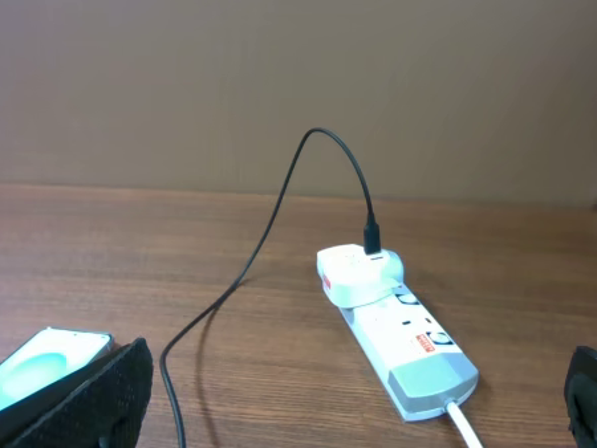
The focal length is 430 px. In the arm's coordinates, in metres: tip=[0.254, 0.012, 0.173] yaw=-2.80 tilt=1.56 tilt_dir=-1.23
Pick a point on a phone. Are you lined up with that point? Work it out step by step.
Phone: pixel (59, 350)
Where the gripper would land, going straight down: below the image
Gap right in the image ≈ -0.235 m
Gap up in the image ≈ 0.186 m
Image right, in the arm's axes = (cos(yaw), sin(yaw)) = (cos(-2.80), sin(-2.80)) = (-0.942, -0.335)
Image up, in the arm's axes = (-sin(yaw), cos(yaw)) = (0.335, -0.942)
Move = gap right × image right + gap up × image up = -0.235 × (-0.942, -0.335) + 0.186 × (0.335, -0.942) = (0.284, -0.096) m
Goal = tip + move = (0.254, 0.012) + (0.284, -0.096) = (0.538, -0.084) m
Distance to move = √(0.284² + (-0.096)²) = 0.300 m
Lined up (within 0.02 m)? 0.300 ≥ 0.02, so no
